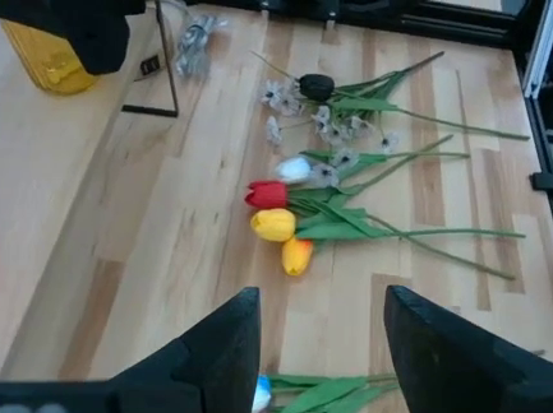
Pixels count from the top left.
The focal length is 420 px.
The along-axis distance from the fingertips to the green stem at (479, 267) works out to 33.9 cm.
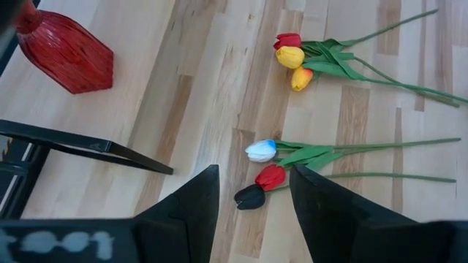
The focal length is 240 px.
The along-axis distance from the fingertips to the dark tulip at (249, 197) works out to 19.6 cm.
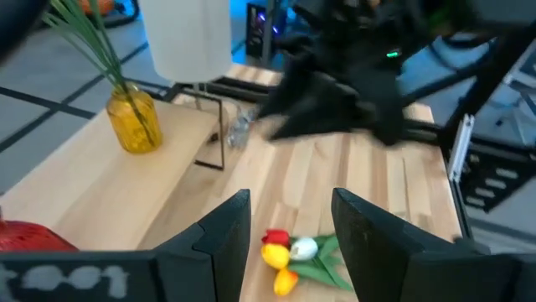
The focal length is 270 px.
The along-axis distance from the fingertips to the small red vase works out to 10.4 cm.
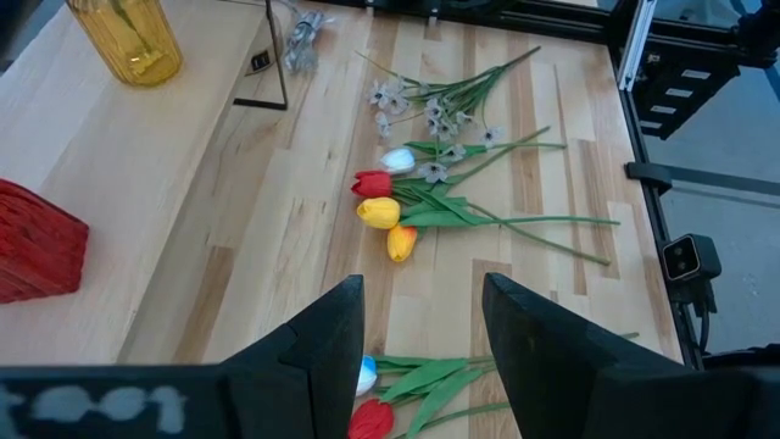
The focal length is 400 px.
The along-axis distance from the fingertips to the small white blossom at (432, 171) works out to 38.0 cm.
